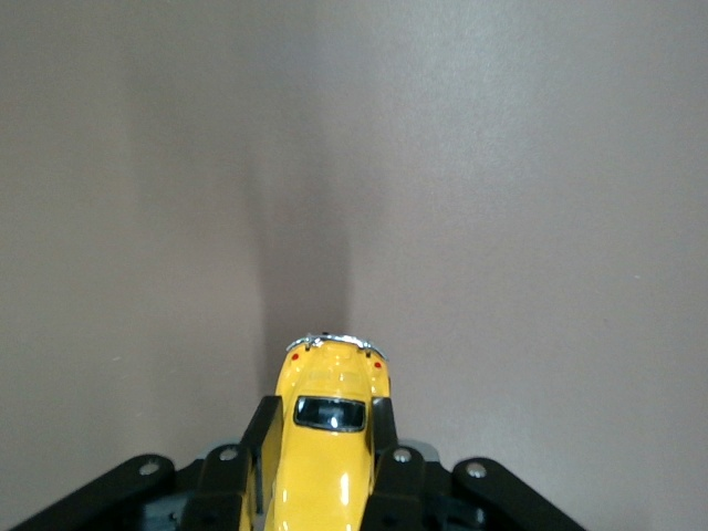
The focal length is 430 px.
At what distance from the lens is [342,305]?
0.26 meters

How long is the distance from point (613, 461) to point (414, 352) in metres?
0.14

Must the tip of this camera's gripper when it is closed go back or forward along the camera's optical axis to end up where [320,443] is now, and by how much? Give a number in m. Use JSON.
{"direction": "back", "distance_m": 0.027}

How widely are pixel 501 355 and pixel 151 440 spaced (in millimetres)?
223

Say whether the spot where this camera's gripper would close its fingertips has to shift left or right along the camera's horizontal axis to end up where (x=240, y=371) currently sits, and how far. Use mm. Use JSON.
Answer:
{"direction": "left", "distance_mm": 60}

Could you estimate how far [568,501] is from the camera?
0.26 meters

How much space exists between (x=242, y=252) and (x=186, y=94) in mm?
100

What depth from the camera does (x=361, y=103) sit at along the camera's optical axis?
24.8cm

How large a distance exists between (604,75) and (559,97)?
0.03 m

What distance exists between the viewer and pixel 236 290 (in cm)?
25.8

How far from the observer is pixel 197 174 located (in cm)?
25.5

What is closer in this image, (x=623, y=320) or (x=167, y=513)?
(x=167, y=513)

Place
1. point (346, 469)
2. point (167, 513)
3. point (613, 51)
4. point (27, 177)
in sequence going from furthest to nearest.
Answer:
point (27, 177)
point (613, 51)
point (346, 469)
point (167, 513)

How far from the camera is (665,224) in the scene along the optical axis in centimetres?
24.3

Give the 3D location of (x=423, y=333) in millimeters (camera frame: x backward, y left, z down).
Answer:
(-254, -39, 39)

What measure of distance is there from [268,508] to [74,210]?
0.22m

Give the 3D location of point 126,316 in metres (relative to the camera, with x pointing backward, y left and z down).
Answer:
(-0.263, 0.142, 0.031)

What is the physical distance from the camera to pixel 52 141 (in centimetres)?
25.8

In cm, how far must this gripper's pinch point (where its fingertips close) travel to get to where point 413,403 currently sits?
10.5

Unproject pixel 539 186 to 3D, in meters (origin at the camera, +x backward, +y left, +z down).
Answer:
(-0.245, -0.105, -0.047)

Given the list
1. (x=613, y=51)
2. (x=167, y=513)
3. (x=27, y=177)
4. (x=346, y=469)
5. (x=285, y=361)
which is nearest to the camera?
(x=167, y=513)

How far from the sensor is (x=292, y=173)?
25.2 centimetres

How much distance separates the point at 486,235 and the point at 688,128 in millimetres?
127

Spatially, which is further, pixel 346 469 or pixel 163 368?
pixel 163 368

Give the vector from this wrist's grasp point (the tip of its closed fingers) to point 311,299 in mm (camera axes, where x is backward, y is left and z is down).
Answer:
(-92, 16, -41)

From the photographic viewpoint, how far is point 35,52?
0.26 m

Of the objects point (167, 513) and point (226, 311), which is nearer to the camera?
point (167, 513)
